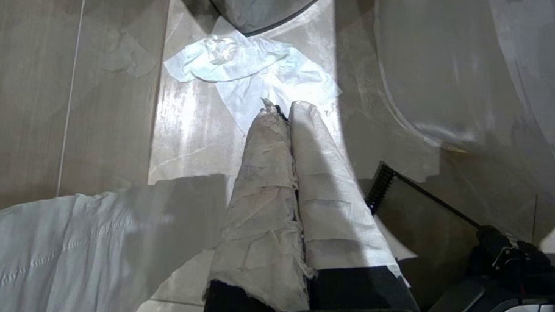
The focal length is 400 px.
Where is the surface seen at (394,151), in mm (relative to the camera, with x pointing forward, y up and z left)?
(661, 8, -187)

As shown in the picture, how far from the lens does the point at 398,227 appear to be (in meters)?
0.66

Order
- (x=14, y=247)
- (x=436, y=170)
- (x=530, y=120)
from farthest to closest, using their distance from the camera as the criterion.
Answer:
1. (x=436, y=170)
2. (x=530, y=120)
3. (x=14, y=247)

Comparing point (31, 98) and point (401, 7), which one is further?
point (401, 7)

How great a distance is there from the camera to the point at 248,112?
629 millimetres

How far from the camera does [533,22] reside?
24.6 centimetres

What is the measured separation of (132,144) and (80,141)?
0.15 metres

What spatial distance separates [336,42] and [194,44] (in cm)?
23.2

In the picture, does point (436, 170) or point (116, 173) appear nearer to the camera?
point (116, 173)

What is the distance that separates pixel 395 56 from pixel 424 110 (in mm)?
94

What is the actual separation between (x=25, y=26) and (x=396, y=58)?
1.654ft

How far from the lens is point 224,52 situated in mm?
619

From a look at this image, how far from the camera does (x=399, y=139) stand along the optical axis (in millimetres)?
661

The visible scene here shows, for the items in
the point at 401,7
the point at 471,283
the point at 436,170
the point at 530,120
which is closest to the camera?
the point at 530,120

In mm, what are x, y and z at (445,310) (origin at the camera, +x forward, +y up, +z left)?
(454, -168, -181)

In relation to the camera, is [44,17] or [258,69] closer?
[44,17]

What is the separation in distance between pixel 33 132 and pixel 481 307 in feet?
1.46

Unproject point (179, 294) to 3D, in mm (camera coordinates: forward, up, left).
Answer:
(608, -212, 152)

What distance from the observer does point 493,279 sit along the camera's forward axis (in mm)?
459

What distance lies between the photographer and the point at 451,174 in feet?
2.22

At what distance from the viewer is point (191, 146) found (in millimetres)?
622

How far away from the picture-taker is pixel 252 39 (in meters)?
0.62

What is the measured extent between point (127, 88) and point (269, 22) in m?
0.24
